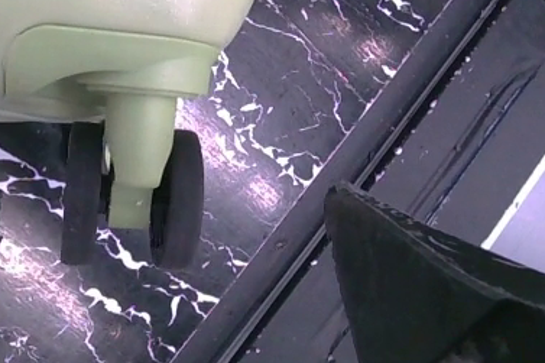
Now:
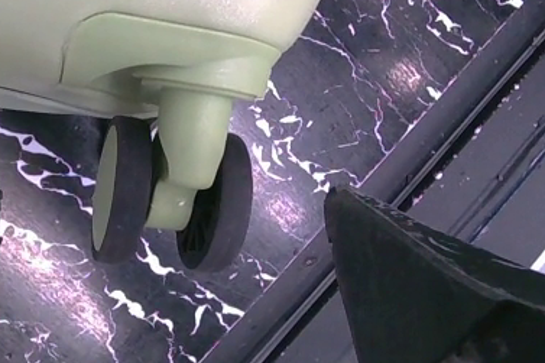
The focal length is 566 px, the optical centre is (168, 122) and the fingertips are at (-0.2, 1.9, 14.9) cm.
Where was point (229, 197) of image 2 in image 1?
[180, 195]
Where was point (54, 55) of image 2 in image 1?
out of view
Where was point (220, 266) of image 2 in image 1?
[184, 261]
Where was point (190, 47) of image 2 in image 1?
[127, 52]
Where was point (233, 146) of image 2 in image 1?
[184, 143]
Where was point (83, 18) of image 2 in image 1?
[19, 31]
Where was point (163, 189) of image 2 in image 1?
[117, 190]
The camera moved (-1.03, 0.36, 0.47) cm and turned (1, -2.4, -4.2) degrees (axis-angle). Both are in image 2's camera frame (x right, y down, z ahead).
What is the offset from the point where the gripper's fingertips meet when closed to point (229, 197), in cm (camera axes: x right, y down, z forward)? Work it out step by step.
Match in image 1: (180, 195)
Lens distortion: small
Without the rotation = (180, 195) rotated by (-1, 2.4, 4.2) degrees = (198, 207)
Shift in x = 198 - 229 = -31 px
Pixels from centre = 198 - 168 = 30 px
Depth = (focal length · move right - pixels from centre · move ahead) / shift = (566 · (-1.03) - 30 · 0.47) / (-31) = (-582.98 - 14.1) / (-31) = -597.08 / (-31) = 19.3 cm
Right of the camera = (x - centre x) · depth / focal length = (229 - 168) · 19.3 / 566 = 2.1 cm
Down from the camera = (y - centre y) · depth / focal length = (197 - 122) · 19.3 / 566 = 2.6 cm
From the fingertips = (right, down, depth) - fingertips = (2.1, 2.6, 19.3) - (-0.2, 1.9, 14.9) = (2.3, 0.7, 4.4) cm
Between the fingers? no
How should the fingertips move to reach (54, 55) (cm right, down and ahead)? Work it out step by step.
Match in image 1: out of view, so can't triangulate
Depth by eye ≈ 16.7 cm
Right of the camera = (x - centre x) · depth / focal length = (54 - 168) · 16.7 / 566 = -3.4 cm
Down from the camera = (y - centre y) · depth / focal length = (55 - 122) · 16.7 / 566 = -2.0 cm
From the fingertips = (right, down, depth) - fingertips = (-3.4, -2.0, 16.7) - (-0.2, 1.9, 14.9) = (-3.2, -3.9, 1.8) cm
Between the fingers? no
